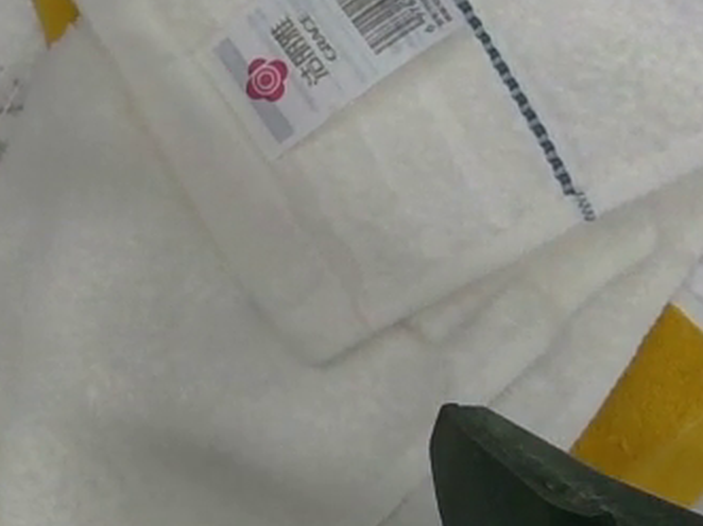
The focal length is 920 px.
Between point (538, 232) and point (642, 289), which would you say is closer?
point (538, 232)

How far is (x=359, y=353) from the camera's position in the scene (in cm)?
19.5

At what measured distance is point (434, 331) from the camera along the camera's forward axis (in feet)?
0.65

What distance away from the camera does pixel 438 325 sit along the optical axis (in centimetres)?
19.7

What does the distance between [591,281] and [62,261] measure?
0.12 m

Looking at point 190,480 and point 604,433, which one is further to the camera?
point 604,433

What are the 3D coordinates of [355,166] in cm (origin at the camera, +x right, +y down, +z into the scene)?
(0.0, -1.9, 19.1)

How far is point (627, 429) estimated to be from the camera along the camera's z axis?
242 millimetres

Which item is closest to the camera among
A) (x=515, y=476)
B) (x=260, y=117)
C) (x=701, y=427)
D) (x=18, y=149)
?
(x=515, y=476)

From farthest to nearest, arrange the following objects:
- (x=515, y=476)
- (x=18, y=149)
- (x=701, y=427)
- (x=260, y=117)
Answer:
(x=701, y=427) > (x=18, y=149) > (x=260, y=117) > (x=515, y=476)

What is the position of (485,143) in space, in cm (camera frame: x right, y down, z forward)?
(2.6, -2.4, 19.2)

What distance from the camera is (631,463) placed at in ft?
0.79

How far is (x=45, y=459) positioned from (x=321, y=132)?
95mm

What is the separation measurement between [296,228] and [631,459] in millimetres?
111

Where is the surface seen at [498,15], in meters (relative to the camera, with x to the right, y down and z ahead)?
(0.028, -0.049, 0.193)

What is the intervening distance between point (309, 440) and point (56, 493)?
0.195 feet

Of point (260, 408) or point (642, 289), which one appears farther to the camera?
point (642, 289)

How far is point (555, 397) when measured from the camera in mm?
218

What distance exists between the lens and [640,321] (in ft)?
0.76

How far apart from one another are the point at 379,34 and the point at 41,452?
4.59 inches

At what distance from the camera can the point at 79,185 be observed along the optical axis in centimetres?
20.4

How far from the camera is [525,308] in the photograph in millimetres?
211

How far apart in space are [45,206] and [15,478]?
0.209 ft
